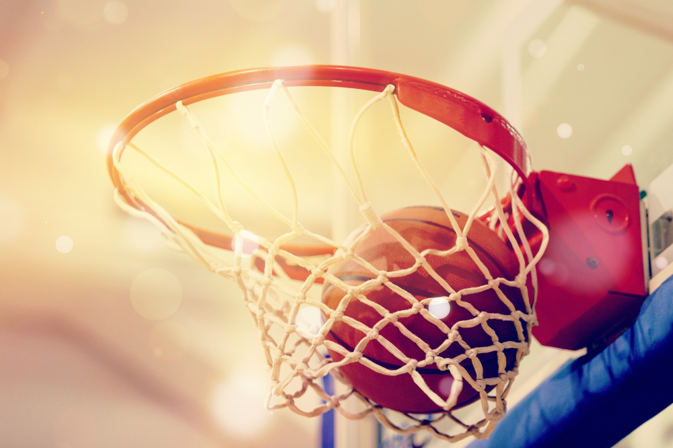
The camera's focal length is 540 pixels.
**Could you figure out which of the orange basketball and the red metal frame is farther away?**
red metal frame

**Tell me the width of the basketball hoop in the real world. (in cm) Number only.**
49.4

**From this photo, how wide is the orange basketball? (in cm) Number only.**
22.5

